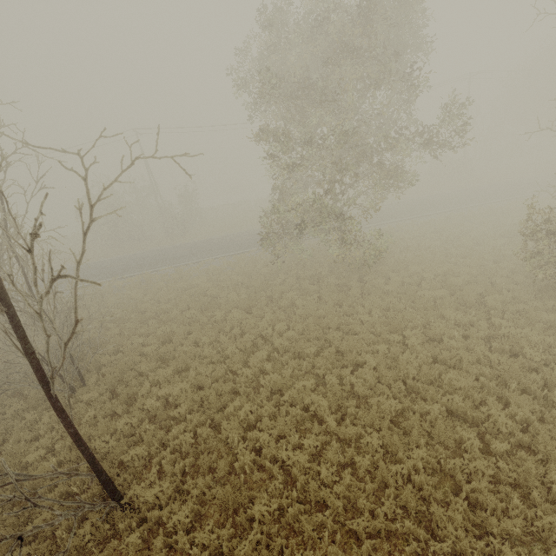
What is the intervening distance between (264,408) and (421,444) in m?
4.28

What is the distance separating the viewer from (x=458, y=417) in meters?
7.54

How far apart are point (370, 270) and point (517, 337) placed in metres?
8.18

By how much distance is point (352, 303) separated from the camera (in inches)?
516

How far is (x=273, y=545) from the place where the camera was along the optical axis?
534 cm

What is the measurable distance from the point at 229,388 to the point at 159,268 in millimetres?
16382

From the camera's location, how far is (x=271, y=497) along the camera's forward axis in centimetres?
647

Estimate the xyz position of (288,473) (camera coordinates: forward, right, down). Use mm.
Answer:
(6934, 271, 4864)

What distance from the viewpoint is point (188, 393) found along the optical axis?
922 cm

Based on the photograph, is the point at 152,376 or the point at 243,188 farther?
the point at 243,188

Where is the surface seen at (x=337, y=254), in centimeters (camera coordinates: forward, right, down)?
(1430, 306, -123)

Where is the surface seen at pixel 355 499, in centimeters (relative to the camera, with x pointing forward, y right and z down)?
(620, 173, 493)

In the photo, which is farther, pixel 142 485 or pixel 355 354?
pixel 355 354

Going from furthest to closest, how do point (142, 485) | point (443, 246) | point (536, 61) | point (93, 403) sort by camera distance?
point (536, 61)
point (443, 246)
point (93, 403)
point (142, 485)

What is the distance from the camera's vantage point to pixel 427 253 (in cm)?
1706

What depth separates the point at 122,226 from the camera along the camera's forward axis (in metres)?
30.1

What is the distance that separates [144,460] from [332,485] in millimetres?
5251

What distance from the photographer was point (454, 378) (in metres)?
8.14

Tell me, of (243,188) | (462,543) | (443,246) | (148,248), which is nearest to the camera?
(462,543)

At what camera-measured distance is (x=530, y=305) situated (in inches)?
413

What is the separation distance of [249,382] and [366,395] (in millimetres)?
3887

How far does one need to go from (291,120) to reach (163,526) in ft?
48.2

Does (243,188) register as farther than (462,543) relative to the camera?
Yes
